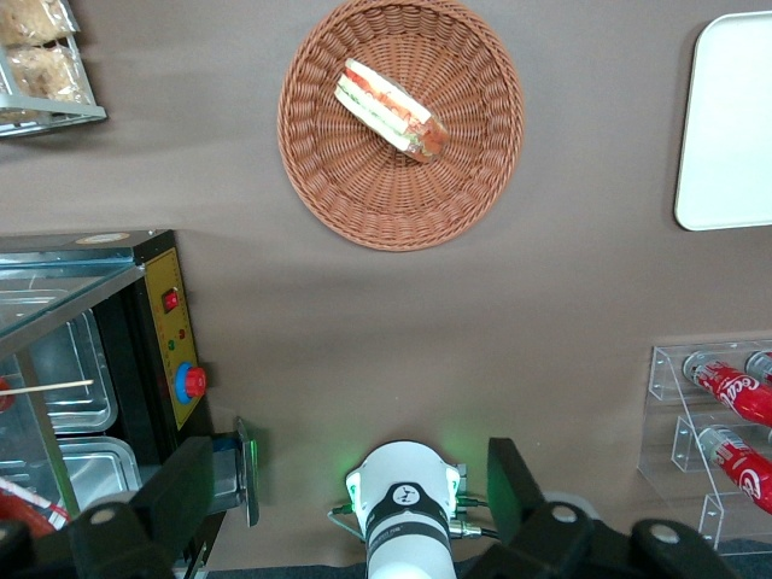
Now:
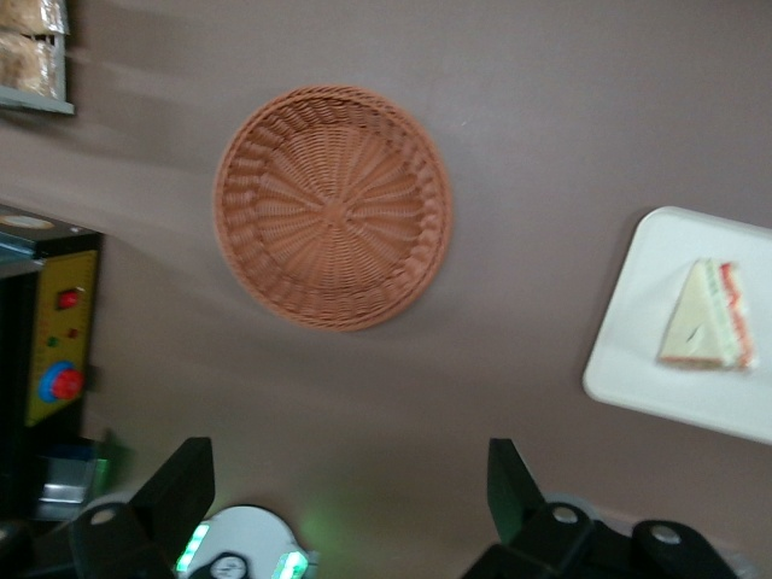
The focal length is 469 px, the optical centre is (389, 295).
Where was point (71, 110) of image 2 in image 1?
[104, 113]
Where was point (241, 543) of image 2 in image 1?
[403, 473]
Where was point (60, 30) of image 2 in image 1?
[71, 28]
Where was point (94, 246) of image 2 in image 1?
[173, 243]
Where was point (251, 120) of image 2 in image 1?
[297, 57]
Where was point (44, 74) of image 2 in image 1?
[71, 80]
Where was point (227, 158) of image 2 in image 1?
[284, 105]
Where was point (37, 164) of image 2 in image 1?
[86, 182]
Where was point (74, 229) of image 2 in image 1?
[150, 232]
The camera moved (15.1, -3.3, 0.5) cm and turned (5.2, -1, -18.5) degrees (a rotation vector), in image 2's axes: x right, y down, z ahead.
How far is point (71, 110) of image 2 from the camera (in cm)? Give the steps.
Same point in image 1: (104, 113)
Lens distortion: small
With the camera's turn undone = (104, 113) rotated by (-5.2, 1, 18.5) degrees = (188, 86)
Shift in x = 188 - 71 = 117 px
Pixels from centre = 188 - 389 = -201 px
Depth = (focal length × move right - pixels from centre × move ahead) / shift = (469 × 15.1 - (-201) × 0.5) / 117 = (7081.9 - (-100.5)) / 117 = 7182.4 / 117 = 61.4 cm
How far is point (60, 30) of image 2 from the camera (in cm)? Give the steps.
Same point in image 1: (71, 28)
Lens distortion: small
With the camera's turn undone = (71, 28) rotated by (-5.2, 1, 18.5) degrees = (187, 5)
Shift in x = 187 - 60 = 127 px
Pixels from centre = 187 - 389 = -202 px
Depth = (focal length × move right - pixels from centre × move ahead) / shift = (469 × 15.1 - (-202) × 0.5) / 127 = (7081.9 - (-101)) / 127 = 7182.9 / 127 = 56.6 cm
